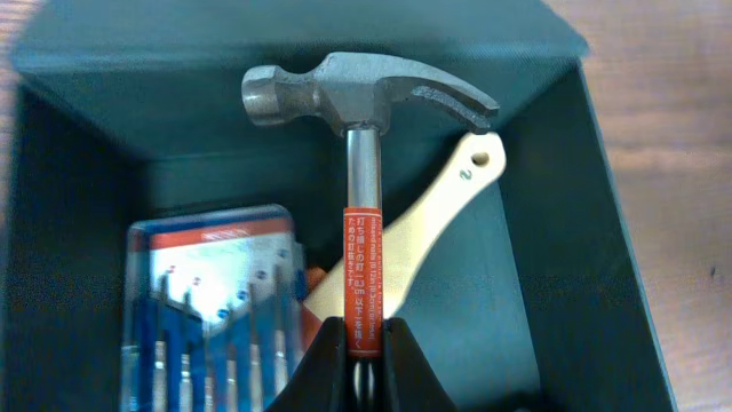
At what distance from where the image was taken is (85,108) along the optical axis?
13.0 centimetres

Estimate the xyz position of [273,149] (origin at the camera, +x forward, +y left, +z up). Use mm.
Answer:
(191, 49, 30)

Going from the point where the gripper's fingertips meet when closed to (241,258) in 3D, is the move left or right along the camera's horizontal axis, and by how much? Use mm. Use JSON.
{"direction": "left", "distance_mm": 54}

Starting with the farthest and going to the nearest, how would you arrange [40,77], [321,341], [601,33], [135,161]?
[601,33] > [135,161] > [40,77] > [321,341]

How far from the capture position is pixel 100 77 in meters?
0.12

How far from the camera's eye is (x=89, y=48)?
111 millimetres

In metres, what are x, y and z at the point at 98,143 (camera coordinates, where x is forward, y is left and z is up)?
(0.144, 0.106, 0.025)

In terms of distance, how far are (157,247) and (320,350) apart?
4.60 inches

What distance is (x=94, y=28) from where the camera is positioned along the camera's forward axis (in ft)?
0.38

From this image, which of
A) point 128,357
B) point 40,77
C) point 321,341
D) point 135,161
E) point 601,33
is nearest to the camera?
point 321,341

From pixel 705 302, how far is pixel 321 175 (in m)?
0.24

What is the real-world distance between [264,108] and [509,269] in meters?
0.16

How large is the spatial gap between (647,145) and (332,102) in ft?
0.80

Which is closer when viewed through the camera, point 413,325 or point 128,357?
point 128,357

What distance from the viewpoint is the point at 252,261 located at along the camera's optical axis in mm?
161

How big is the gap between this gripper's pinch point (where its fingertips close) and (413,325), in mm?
97

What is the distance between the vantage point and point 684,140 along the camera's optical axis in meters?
0.25

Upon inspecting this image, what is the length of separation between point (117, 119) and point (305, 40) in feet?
0.26

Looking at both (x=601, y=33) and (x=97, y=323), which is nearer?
(x=97, y=323)

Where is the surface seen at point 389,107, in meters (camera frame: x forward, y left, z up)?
(0.097, -0.005, 0.026)

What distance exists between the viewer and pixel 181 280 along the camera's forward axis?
0.16 m

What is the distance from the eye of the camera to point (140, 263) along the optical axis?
6.07 inches

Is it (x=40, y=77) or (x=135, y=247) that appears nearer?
(x=40, y=77)

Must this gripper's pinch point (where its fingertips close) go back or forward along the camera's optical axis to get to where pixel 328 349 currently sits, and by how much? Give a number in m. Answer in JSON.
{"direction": "back", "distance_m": 0.021}

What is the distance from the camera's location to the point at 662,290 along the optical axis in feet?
0.72

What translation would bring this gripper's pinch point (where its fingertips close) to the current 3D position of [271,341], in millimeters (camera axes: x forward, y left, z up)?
(58, 39, -22)

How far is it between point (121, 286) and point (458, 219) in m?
0.16
